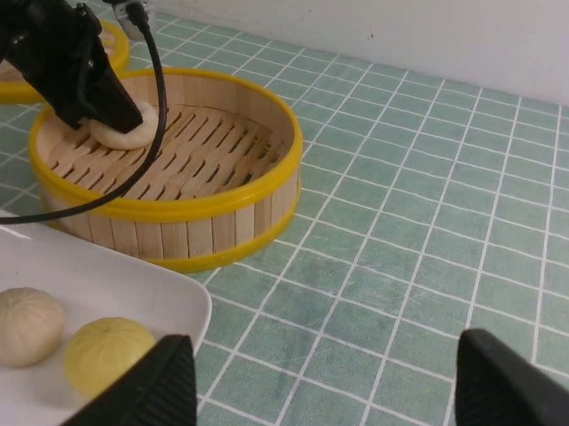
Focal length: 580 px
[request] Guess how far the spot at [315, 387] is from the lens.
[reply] around 0.379 metres
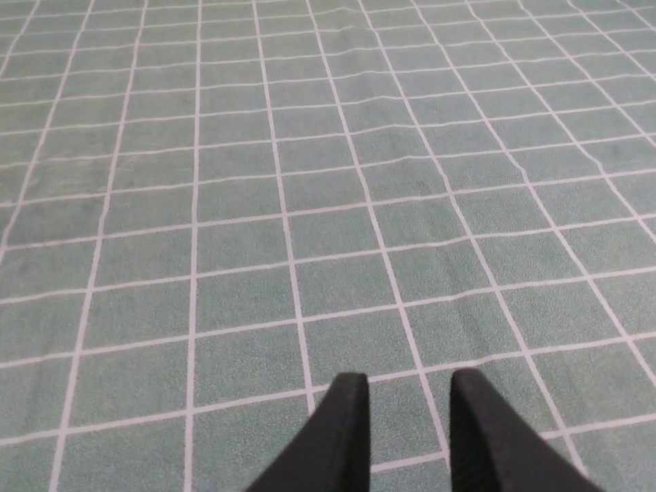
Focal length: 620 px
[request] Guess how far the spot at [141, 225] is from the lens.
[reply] around 0.348 metres
